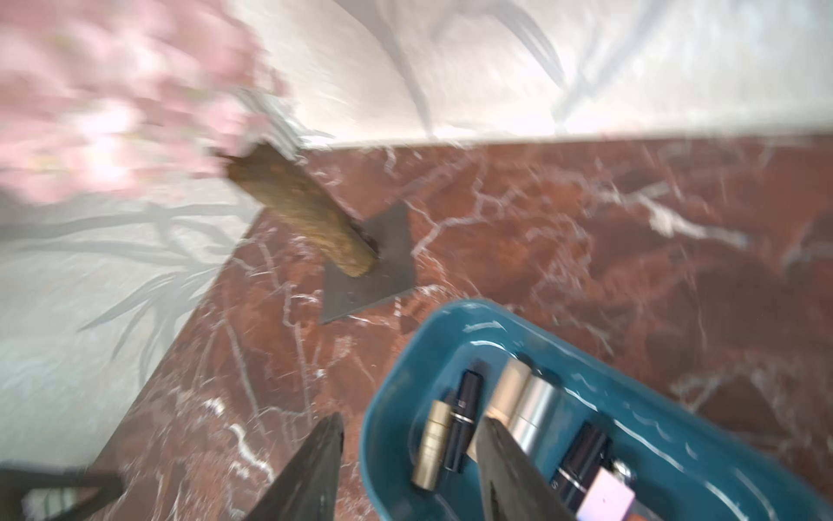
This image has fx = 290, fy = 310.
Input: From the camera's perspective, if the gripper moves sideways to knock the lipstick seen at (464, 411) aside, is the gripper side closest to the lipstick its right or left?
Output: right
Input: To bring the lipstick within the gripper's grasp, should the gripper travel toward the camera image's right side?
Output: yes
